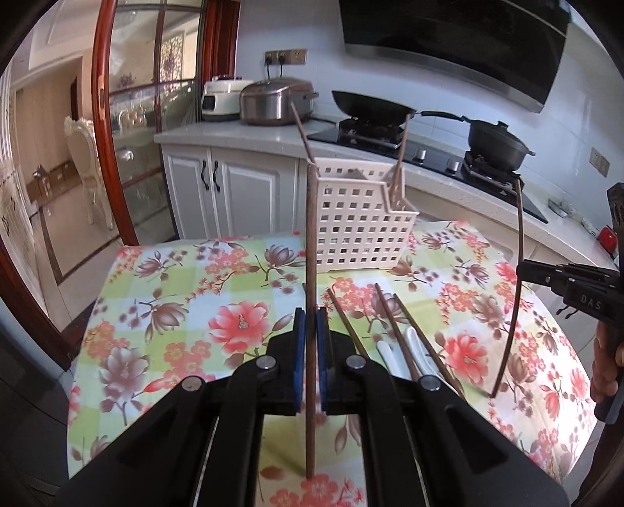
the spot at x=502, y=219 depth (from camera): 17.7 inches.
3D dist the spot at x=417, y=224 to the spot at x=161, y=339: 20.3 inches.
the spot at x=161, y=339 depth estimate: 9.3 inches.
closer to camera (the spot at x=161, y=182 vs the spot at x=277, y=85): The spot at x=277, y=85.
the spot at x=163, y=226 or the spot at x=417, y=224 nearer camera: The spot at x=417, y=224.
